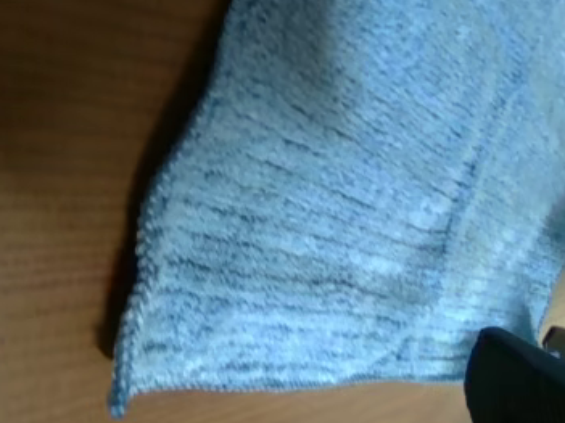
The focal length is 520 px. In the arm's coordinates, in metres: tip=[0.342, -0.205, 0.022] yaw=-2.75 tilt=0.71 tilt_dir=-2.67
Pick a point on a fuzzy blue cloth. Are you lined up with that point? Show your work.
Fuzzy blue cloth: pixel (459, 18)
Spot straight below the gripper: (121, 276)
Gap right in the image ≈ 0.130 m
Gap up in the image ≈ 0.048 m
Image right, in the arm's axes = (cos(yaw), sin(yaw)) = (cos(-2.75), sin(-2.75)) = (-0.924, -0.382)
Image up, in the arm's axes = (-sin(yaw), cos(yaw)) = (0.382, -0.924)
Move = gap right · image right + gap up · image up = 0.130 · (-0.924, -0.382) + 0.048 · (0.382, -0.924) = (-0.102, -0.094) m
New position = tip + move = (0.342, -0.205) + (-0.102, -0.094) = (0.240, -0.299) m
Length of the move = √((-0.102)² + (-0.094)²) = 0.139 m
Lined up (within 0.02 m)? 0.139 ≥ 0.02, so no
